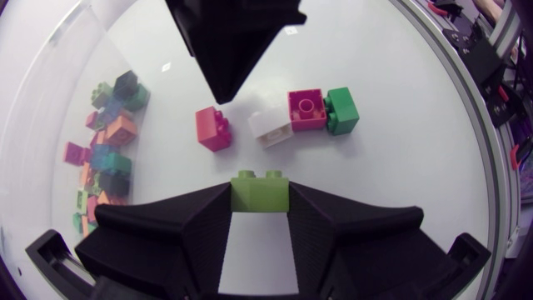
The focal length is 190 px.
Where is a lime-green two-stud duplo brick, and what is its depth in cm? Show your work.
Location: (260, 191)
Opposite edges: (259, 177), (259, 212)
Size in the image = 212 - 177 = 35 px
True size: about 1.9 cm
Distance = focal length * true size / size in the image = 190 * 1.9 / 35 = 10.3 cm
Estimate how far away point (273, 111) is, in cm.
15.6
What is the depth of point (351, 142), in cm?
16.2
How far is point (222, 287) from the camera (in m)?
0.135
